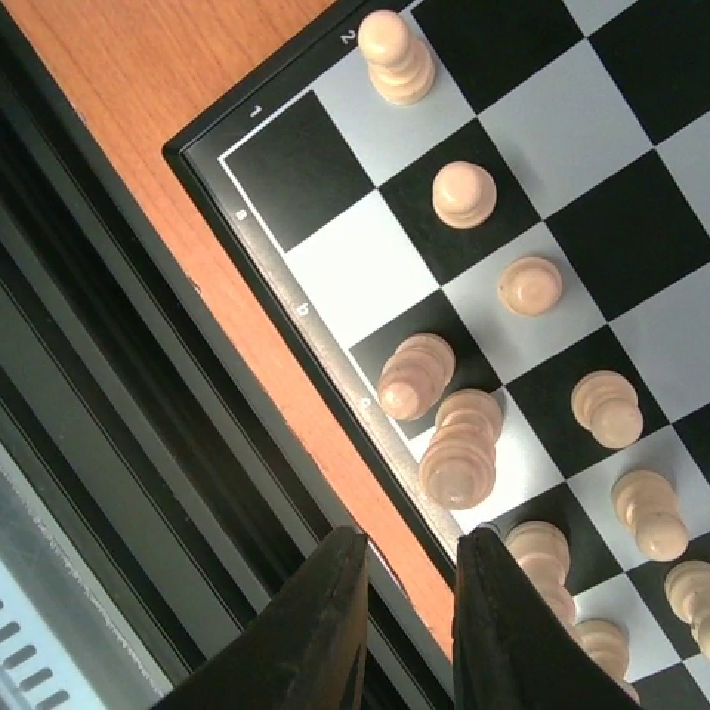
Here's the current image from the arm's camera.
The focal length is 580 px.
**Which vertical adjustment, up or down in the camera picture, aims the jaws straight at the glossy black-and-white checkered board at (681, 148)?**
Up.

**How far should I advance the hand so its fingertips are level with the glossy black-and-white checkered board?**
7.9 cm.

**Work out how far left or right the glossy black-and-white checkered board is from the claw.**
Right: 6.4 cm.

